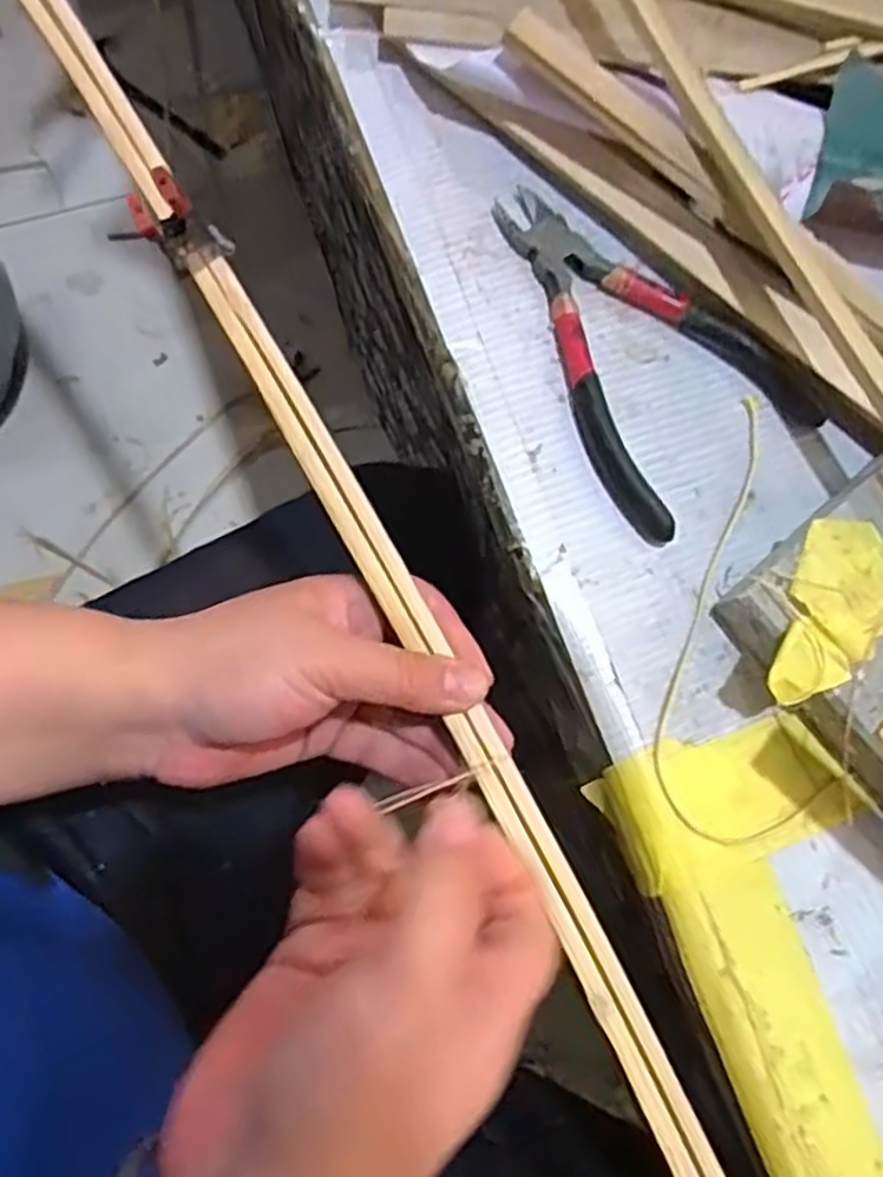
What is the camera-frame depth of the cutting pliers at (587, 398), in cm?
34.3
